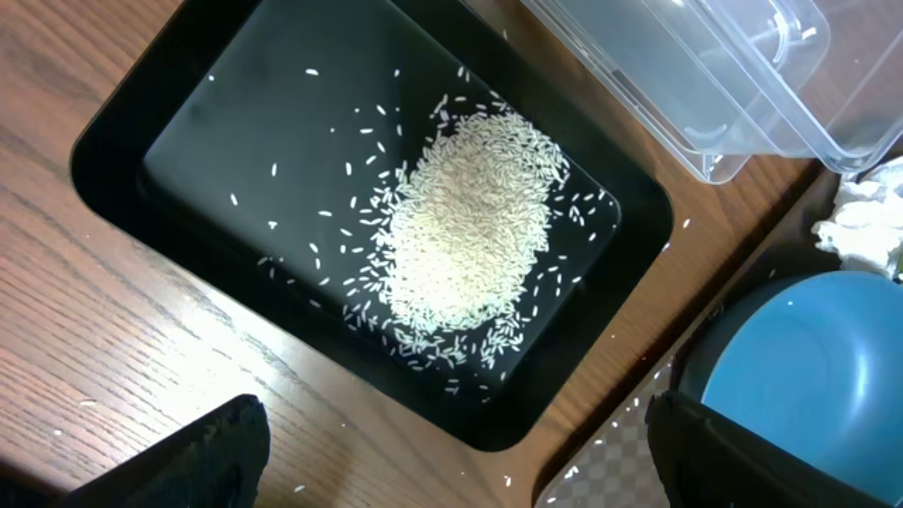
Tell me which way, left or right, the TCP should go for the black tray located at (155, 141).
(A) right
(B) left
B

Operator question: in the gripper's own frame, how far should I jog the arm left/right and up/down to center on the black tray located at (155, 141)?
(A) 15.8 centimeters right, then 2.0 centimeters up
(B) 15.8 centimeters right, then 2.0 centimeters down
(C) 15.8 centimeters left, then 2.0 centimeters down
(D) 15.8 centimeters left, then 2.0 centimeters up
D

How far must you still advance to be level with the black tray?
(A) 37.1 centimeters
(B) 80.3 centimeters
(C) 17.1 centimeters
C

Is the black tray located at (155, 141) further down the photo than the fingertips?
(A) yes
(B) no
B

